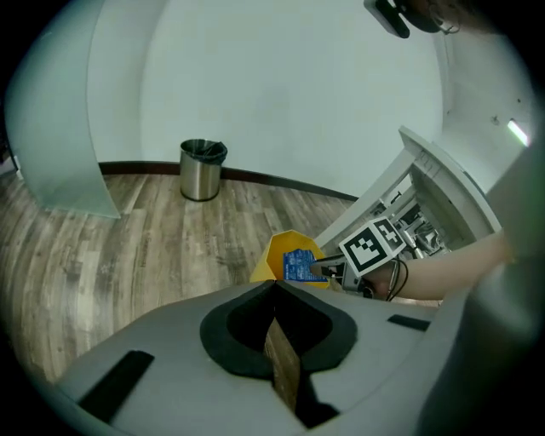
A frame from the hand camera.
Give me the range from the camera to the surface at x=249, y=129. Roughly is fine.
approx. 73 cm

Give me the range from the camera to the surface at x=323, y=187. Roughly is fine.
approx. 144 cm

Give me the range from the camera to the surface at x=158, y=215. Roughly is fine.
approx. 53 cm

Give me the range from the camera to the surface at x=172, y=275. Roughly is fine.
approx. 41 cm

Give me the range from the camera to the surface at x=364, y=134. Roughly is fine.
approx. 99 cm

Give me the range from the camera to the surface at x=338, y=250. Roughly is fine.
approx. 96 cm

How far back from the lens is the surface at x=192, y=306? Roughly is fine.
approx. 6 cm

